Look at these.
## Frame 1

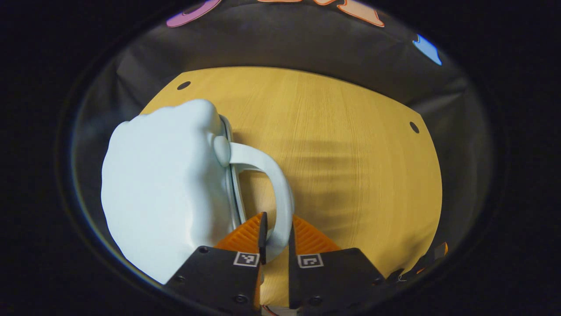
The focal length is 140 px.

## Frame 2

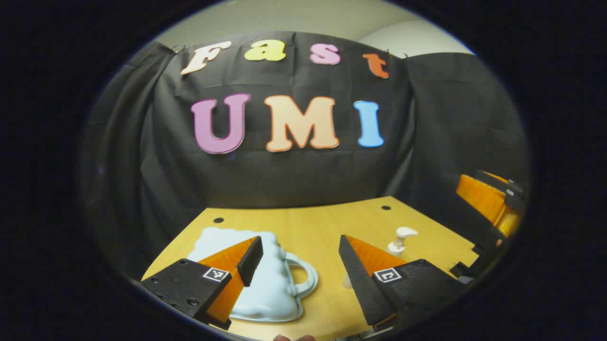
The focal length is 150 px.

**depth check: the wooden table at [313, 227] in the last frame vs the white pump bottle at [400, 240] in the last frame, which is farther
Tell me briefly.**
Probably the wooden table.

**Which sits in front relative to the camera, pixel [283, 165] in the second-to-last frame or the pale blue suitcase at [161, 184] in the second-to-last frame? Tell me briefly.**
The nearer one is the pale blue suitcase at [161, 184] in the second-to-last frame.

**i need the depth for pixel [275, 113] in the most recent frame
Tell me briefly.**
555 mm from the camera.

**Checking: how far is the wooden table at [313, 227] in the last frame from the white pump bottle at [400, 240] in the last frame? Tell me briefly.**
It comes to 358 mm.

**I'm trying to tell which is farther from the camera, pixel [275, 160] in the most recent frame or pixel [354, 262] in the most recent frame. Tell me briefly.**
My answer is pixel [275, 160] in the most recent frame.

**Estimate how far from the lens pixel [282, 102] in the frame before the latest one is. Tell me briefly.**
Roughly 348 mm.

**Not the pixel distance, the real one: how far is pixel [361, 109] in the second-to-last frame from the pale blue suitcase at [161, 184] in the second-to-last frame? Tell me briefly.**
Straight line: 505 mm.

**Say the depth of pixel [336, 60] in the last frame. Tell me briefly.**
It's about 512 mm away.

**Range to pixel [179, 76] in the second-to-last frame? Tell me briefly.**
425 mm from the camera.

